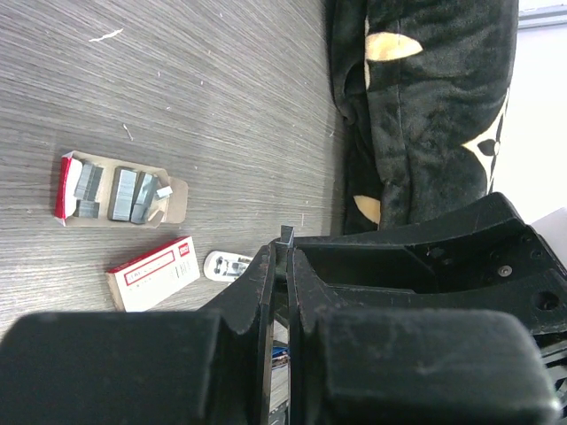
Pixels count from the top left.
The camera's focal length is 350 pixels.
The open cardboard tray at pixel (x=125, y=189) is how far from the camera (cm)? No need to be exact.
24
depth from camera for the red-and-white box at pixel (x=155, y=272)
[cm] No need to be exact.
26
What's the depth of the point at (x=196, y=112) in this frame (cm)? No need to be exact.
29
Would you say the point at (x=546, y=402) is behind the point at (x=403, y=150), depth-wise, from the camera's view? Reply YES or NO.
NO
For the log: distance between the point at (x=90, y=57) and the open cardboard tray at pixel (x=125, y=189) (cm)? No need to be exact.
8
Please determine how far apart the red-and-white box at pixel (x=155, y=272) and the point at (x=403, y=150) are. [cm] No need to be exact.
35
How far does the camera sit from the point at (x=90, y=57) (cm)? No need to be exact.
21
